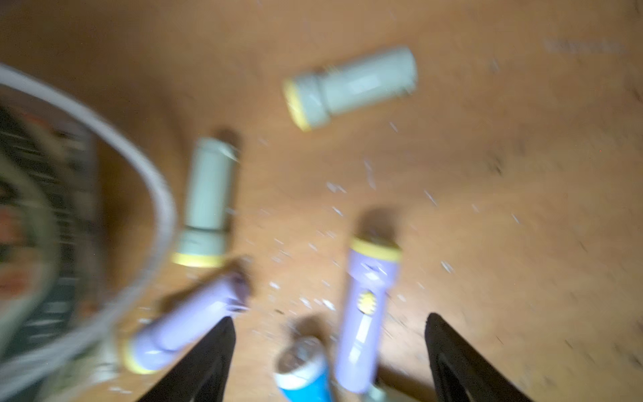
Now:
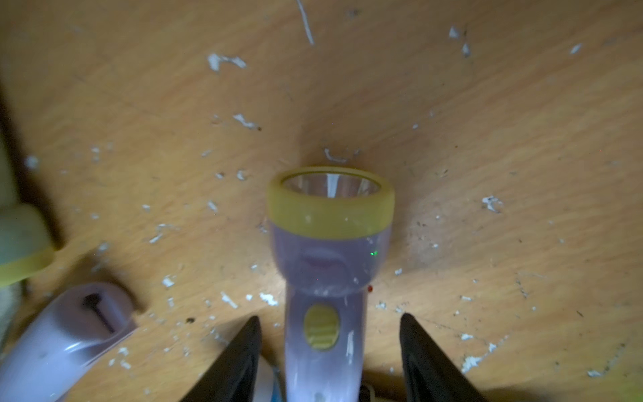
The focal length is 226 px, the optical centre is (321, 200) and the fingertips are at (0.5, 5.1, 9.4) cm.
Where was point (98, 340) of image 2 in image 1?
[238, 301]
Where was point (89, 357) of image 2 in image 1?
[229, 309]
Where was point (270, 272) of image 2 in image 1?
[332, 288]
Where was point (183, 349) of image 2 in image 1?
[267, 333]
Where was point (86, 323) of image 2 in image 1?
[235, 290]
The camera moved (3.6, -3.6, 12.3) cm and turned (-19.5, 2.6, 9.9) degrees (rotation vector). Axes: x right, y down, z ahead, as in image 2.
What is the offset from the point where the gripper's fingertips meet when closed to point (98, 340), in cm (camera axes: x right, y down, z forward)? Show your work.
Match in image 1: (238, 301)
Lens distortion: small
Without the rotation = (238, 301) rotated by (19.5, -2.6, -9.9) degrees = (246, 231)
Shift in x = 246 - 98 = 148 px
Pixels from centre = 246 - 321 = -75 px
Depth = (focal length × move right - pixels from centre × move ahead) / shift = (226 × 3.6 - (-75) × 12.3) / 148 = (813.6 - (-922.5)) / 148 = 1736.1 / 148 = 11.7 cm
Right of the camera ≈ -11.6 cm
Down from the camera ≈ 6.8 cm
Offset = (right, down, depth) - fingertips = (-11.6, 6.8, 11.7) - (0.5, 5.1, 9.4) = (-12.1, 1.7, 2.3) cm
Between the fingers? no
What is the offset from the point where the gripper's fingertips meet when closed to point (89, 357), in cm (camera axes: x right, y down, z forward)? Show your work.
Match in image 1: (229, 309)
Lens distortion: small
Without the rotation = (229, 309) rotated by (19.5, -2.6, -9.9) degrees = (239, 239)
Shift in x = 239 - 89 = 150 px
Pixels from centre = 239 - 321 = -82 px
Depth = (focal length × move right - pixels from centre × move ahead) / shift = (226 × 3.6 - (-82) × 12.3) / 150 = (813.6 - (-1008.6)) / 150 = 1822.2 / 150 = 12.1 cm
Right of the camera ≈ -12.5 cm
Down from the camera ≈ 7.9 cm
Offset = (right, down, depth) - fingertips = (-12.5, 7.9, 12.1) - (0.5, 5.1, 9.4) = (-13.0, 2.8, 2.7) cm
Between the fingers? no
